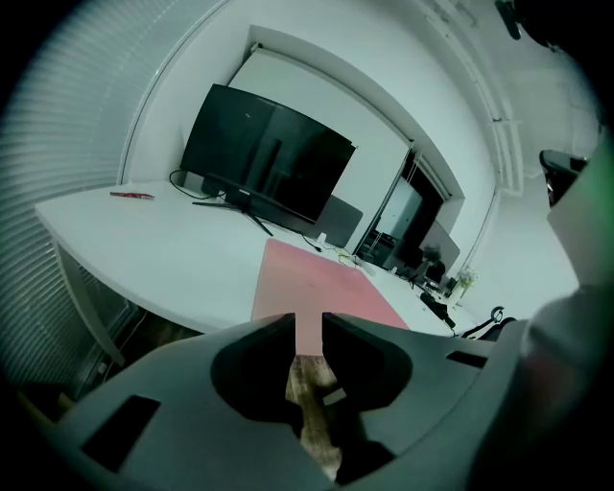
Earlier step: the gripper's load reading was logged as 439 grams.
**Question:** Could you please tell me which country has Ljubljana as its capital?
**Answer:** Slovenia

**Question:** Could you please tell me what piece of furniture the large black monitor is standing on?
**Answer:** The monitor is standing on a white table.

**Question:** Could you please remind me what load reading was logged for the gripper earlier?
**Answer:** The logged load reading was 439 grams.

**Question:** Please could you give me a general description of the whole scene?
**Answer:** This is a wide, fisheye view of a bright indoor workspace with pale walls. A long table holds a large dark screen, a flat pink sheet and various small items further along. Parts of a gripper fill the lower edge of the picture.

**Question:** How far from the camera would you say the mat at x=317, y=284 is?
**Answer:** 14.9 inches

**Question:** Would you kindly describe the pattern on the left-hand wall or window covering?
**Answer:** It has a pattern of many thin, parallel horizontal lines, like slatted blinds.

